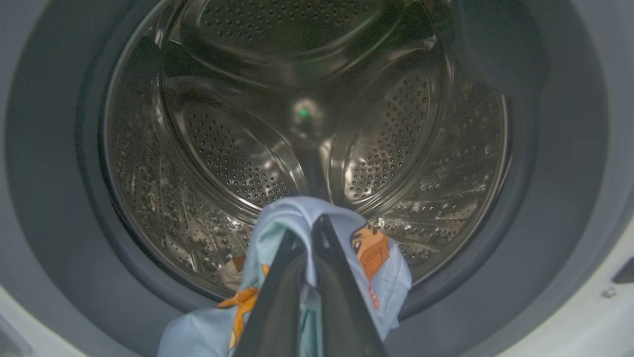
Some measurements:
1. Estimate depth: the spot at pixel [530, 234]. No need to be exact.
15 centimetres
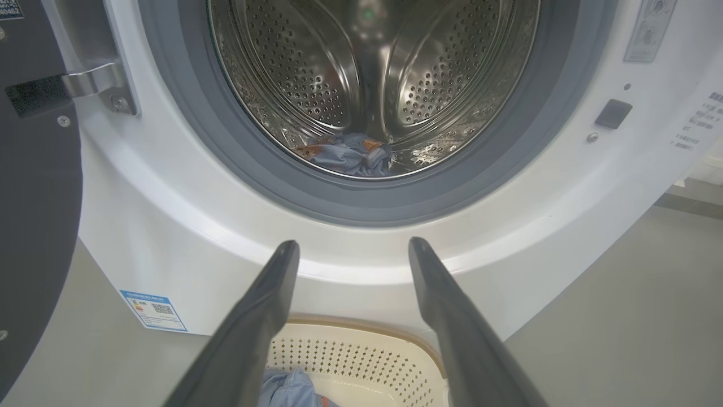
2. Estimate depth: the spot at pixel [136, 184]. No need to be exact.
26 centimetres
